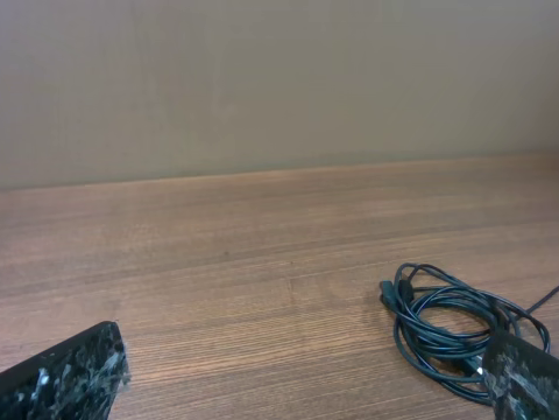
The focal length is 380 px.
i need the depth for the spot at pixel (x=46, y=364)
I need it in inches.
It's 2.8 in away.
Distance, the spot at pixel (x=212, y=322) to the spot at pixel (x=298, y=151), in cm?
Somewhere around 37.0 cm.
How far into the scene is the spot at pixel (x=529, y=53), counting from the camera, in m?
Around 0.609 m.
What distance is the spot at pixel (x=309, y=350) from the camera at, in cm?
Approximately 30.8 cm.
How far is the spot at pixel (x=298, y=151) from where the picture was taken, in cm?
It's 63.8 cm away.
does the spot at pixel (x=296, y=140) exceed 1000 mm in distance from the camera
no
